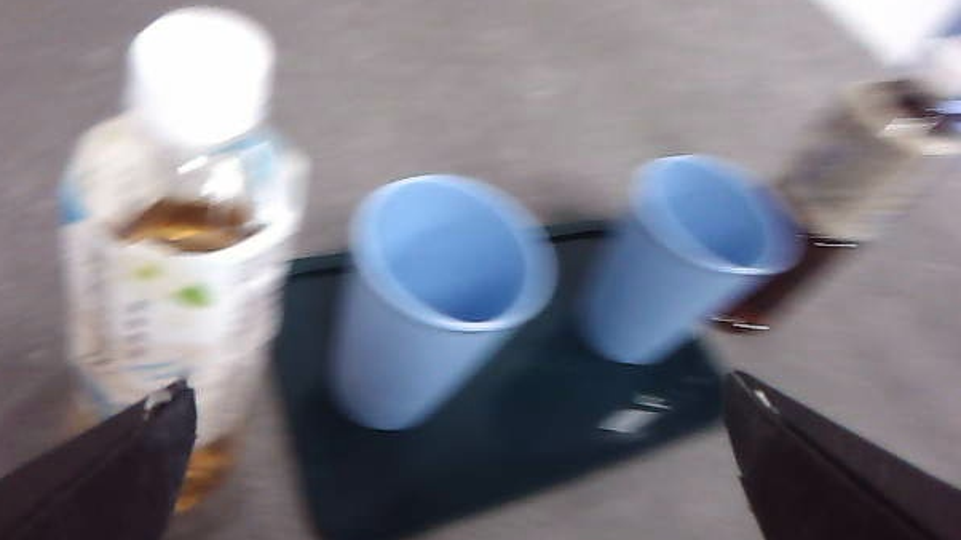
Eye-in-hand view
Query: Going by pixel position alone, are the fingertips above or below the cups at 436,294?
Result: The fingertips appear below the cups at 436,294 in the image.
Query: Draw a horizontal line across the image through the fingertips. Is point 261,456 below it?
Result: Yes.
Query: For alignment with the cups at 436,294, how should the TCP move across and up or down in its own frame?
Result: Move 14 mm left and 91 mm down.
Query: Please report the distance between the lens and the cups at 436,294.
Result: It's roughly 366 mm from the lens.
